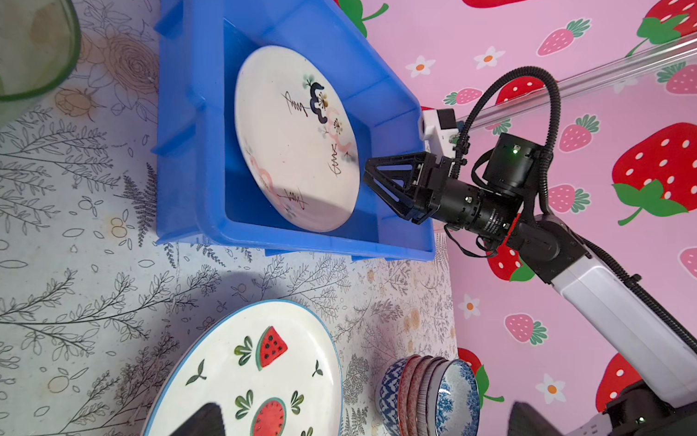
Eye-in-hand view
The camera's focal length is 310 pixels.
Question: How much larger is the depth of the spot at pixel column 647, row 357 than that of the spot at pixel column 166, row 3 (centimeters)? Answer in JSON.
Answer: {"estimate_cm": 5.0}

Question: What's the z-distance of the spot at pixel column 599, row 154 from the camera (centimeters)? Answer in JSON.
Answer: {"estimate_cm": 70.5}

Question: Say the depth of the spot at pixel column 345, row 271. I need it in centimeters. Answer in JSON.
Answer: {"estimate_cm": 43.8}

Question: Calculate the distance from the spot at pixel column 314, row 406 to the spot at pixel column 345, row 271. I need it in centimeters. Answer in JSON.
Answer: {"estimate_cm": 16.8}

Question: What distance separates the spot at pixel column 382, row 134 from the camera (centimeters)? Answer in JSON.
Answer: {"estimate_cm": 54.5}

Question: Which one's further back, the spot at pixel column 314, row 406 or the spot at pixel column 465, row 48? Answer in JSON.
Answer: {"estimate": "spot at pixel column 465, row 48"}

